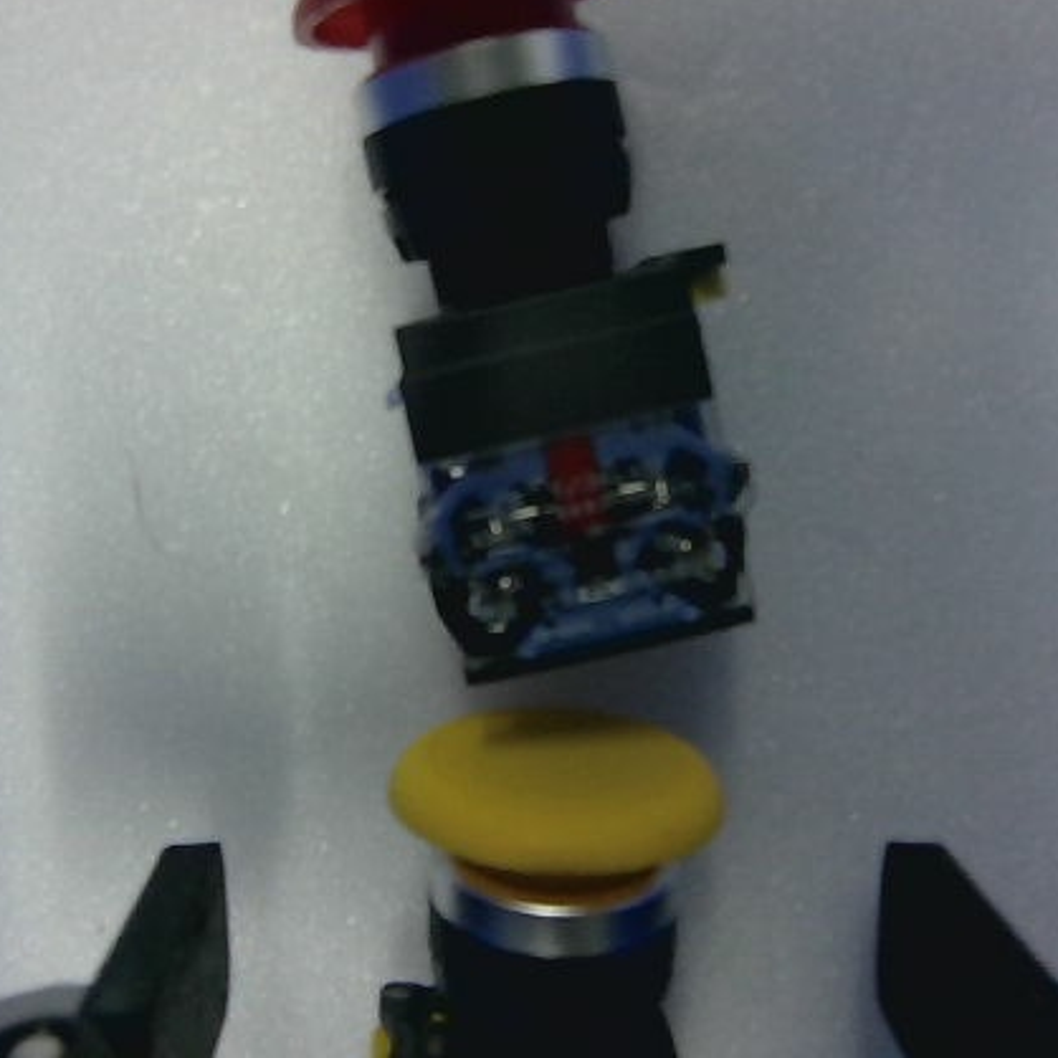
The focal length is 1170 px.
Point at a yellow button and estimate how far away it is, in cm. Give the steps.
Pixel: (532, 793)
Endpoints: (391, 793), (720, 793)
Span in the image = 720 - 391 = 329 px
Physical span ≈ 3.8 cm
Depth = focal length × physical span / span in the image = 1170 × 3.8 / 329 = 13.5 cm
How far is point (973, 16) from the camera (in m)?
0.15
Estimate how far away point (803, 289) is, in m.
0.15
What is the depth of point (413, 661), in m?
0.16
